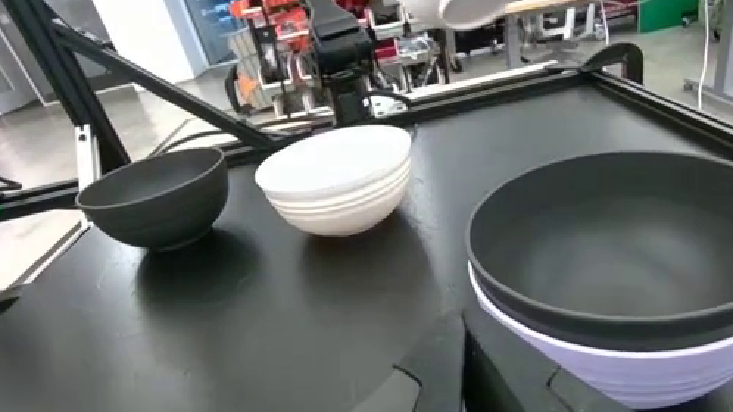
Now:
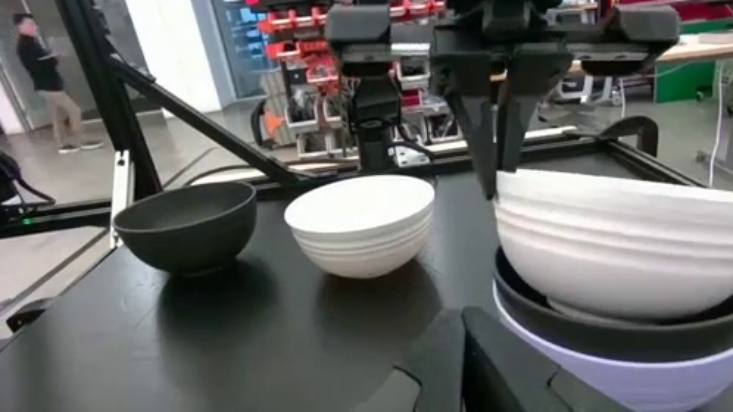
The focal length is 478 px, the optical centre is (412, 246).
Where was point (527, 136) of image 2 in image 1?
[508, 74]
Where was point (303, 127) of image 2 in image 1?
[278, 87]
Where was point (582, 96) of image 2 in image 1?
[564, 32]
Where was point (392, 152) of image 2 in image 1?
[367, 103]
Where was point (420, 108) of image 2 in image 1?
[398, 58]
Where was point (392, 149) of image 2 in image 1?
[367, 99]
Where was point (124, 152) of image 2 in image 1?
[84, 126]
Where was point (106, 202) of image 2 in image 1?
[76, 181]
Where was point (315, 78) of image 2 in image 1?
[285, 35]
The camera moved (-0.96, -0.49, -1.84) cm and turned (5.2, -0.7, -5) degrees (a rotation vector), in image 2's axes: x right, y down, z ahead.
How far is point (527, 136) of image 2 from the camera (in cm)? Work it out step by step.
Same point in image 1: (508, 74)
Lens distortion: small
Without the rotation = (508, 74) rotated by (-5.2, 0.7, 5) degrees = (524, 130)
Shift in y = 130 - 136 = -6 px, too small to triangulate
Estimated depth ≈ 79.6 cm
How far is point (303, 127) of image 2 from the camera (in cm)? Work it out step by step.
Same point in image 1: (278, 87)
Lens distortion: small
Without the rotation = (278, 87) rotated by (-5.2, 0.7, 5) degrees = (300, 124)
Shift in x = 300 - 303 = -3 px, too small to triangulate
Estimated depth ≈ 212.5 cm
